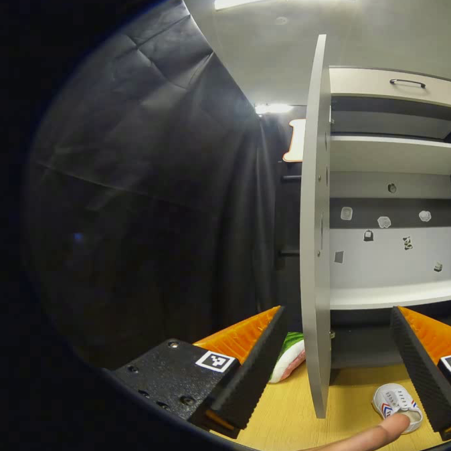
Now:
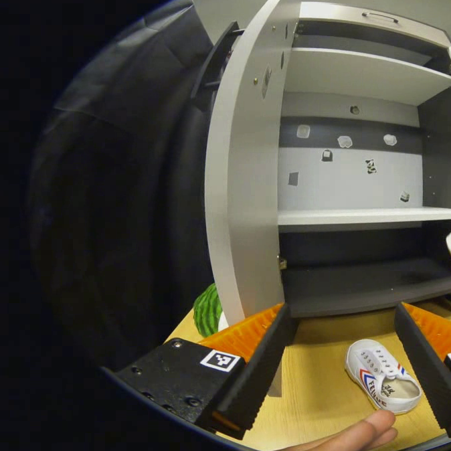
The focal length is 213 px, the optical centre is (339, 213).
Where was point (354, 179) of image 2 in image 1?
[393, 256]
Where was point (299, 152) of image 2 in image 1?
[343, 233]
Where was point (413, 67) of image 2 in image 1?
[442, 146]
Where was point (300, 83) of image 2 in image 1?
[341, 163]
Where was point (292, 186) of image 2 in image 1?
[338, 263]
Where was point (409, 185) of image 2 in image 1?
[442, 256]
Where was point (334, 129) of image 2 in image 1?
[374, 209]
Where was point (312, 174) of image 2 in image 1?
[355, 253]
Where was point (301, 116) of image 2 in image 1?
[344, 197]
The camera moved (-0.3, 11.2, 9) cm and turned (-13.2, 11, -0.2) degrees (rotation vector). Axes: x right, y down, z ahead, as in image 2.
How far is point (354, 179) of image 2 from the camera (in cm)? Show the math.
Match in image 1: (393, 256)
Lens distortion: too large to triangulate
Depth by eye: about 64.9 cm
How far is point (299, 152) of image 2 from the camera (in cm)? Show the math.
Match in image 1: (343, 233)
Lens distortion: too large to triangulate
Depth by eye: about 59.7 cm
